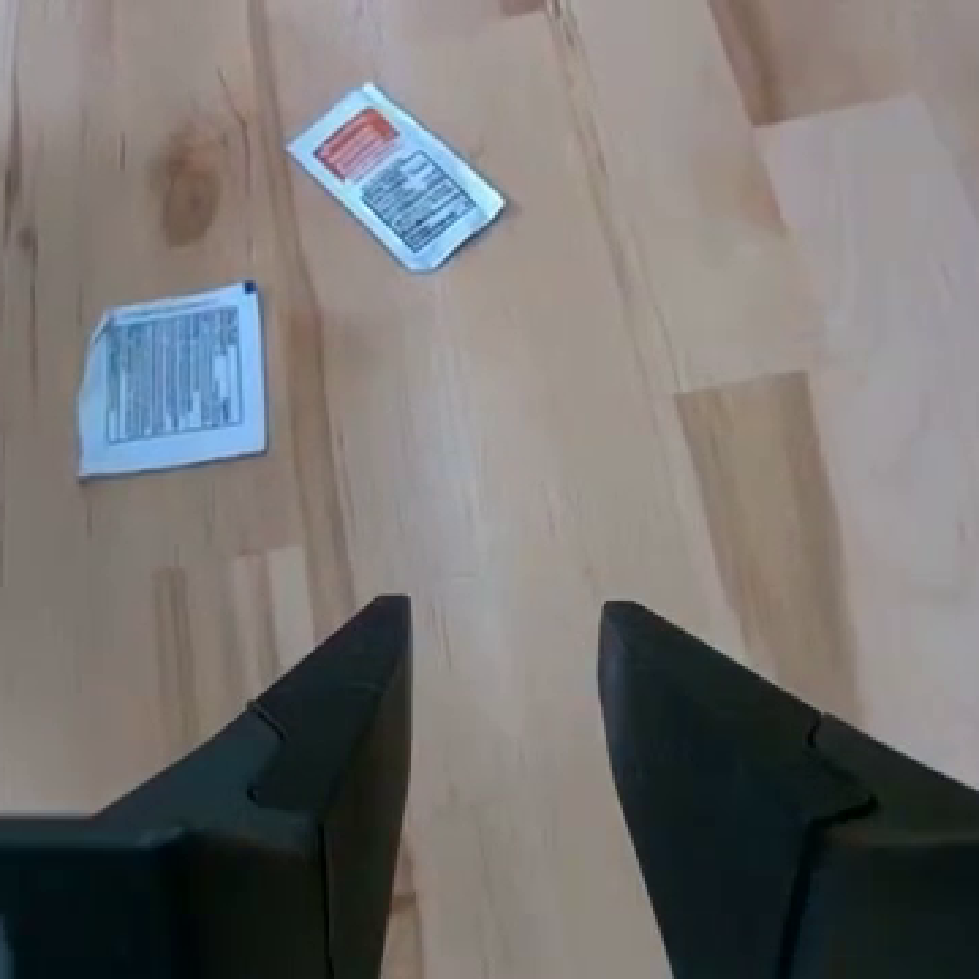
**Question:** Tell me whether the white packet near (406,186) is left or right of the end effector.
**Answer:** Left.

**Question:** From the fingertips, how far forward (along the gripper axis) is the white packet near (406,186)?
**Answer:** 16.1 centimetres.

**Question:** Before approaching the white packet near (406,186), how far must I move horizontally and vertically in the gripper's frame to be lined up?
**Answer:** 2.0 centimetres to the left, then 5.3 centimetres up.

